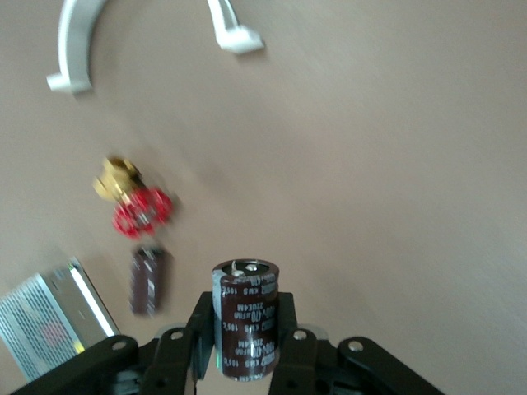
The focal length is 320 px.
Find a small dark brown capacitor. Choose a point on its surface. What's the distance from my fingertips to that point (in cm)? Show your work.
Where the fingertips would meet: at (246, 321), depth ≈ 16.4 cm
Small dark brown capacitor: at (149, 259), depth ≈ 29.7 cm
Forward = object depth - fingertip depth = 29.7 - 16.4 = 13.3 cm
Right of the fingertips ≈ -9.8 cm
Down from the fingertips ≈ -0.8 cm
Distance = √(forward² + right² + down²) = √(13.3² + (-9.8)² + (-0.8)²) = 16.5 cm
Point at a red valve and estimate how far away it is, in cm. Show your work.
Pixel: (146, 209)
Edges: (121, 233), (162, 192)
Span in pixels = √((162 - 121)² + (233 - 192)²) = 58 px
Physical span ≈ 4.9 cm
Distance from the camera = focal length × physical span / span in pixels = 320 × 4.9 / 58 = 27.0 cm
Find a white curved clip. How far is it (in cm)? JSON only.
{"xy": [239, 39], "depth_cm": 22.8}
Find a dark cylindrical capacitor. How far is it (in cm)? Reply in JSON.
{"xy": [244, 283], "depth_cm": 13.4}
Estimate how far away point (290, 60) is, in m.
0.243
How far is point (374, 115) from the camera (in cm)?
23.2
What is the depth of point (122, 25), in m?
0.281
